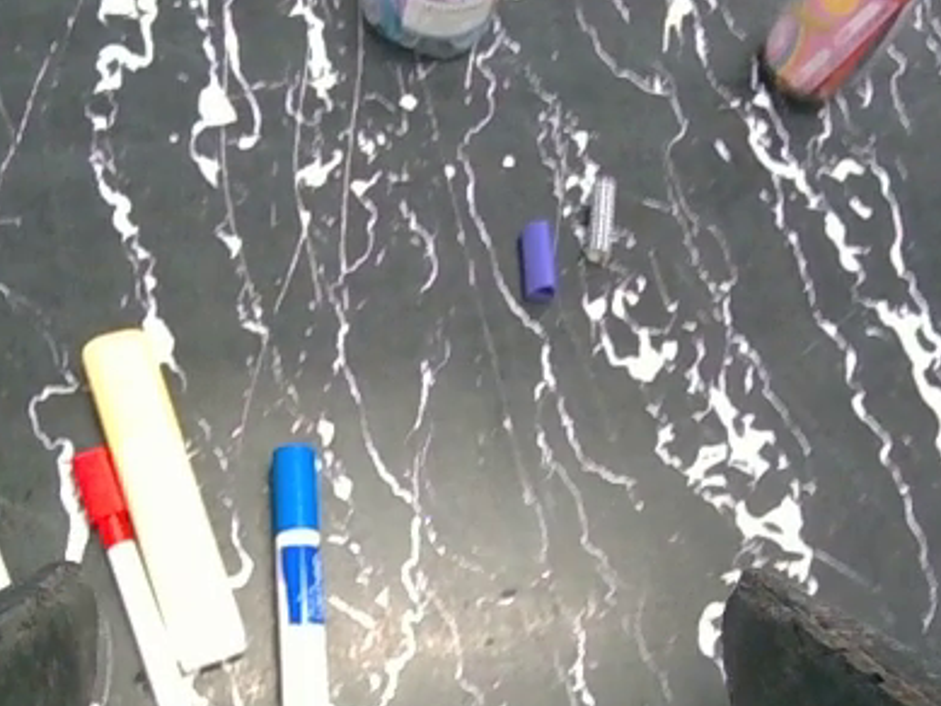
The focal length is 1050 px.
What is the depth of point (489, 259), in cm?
42.1
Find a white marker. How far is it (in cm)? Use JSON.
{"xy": [296, 499], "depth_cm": 35.5}
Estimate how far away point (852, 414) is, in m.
0.43
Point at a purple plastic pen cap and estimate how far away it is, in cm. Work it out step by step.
Pixel: (538, 238)
Opposite edges: (538, 221), (538, 301)
Apparent span = 301 - 221 = 80 px
Physical span ≈ 3.3 cm
Depth = focal length * physical span / apparent span = 1050 * 3.3 / 80 = 43.3 cm
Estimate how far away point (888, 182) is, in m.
0.48
